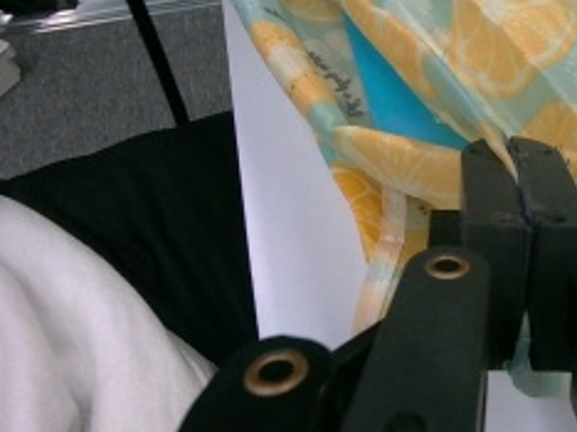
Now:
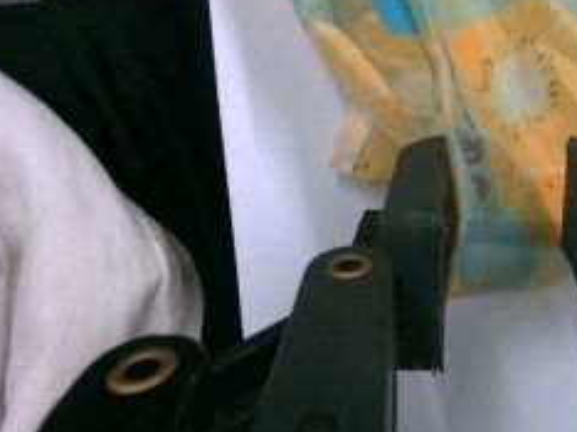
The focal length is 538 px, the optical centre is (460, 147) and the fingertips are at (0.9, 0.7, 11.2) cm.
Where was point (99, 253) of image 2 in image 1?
[158, 406]
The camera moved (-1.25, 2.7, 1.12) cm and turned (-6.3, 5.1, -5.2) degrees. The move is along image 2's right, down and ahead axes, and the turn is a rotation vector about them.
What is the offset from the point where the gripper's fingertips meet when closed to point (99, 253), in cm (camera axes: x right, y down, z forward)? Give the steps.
In image 1: (158, 406)
Lens distortion: small
Corrected for the turn = (158, 406) rotated by (6.3, -5.1, 5.2) degrees = (86, 319)
Parallax in y = 319 - 253 = 66 px
Pixels from centre = 319 - 147 = 172 px
Depth = (focal length * move down - pixels from centre * move ahead) / parallax = (538 * 2.7 - 172 * 1.12) / 66 = (1452.6 - 192.64) / 66 = 1259.96 / 66 = 19.1 cm
Right of the camera = (x - centre x) * depth / focal length = (99 - 460) * 19.1 / 538 = -12.8 cm
Down from the camera = (y - centre y) * depth / focal length = (253 - 147) * 19.1 / 538 = 3.8 cm
Offset = (right, down, depth) - fingertips = (-12.8, 3.8, 19.1) - (0.9, 0.7, 11.2) = (-13.7, 3.1, 7.9) cm
If I closed now, would that point be between the fingertips? no
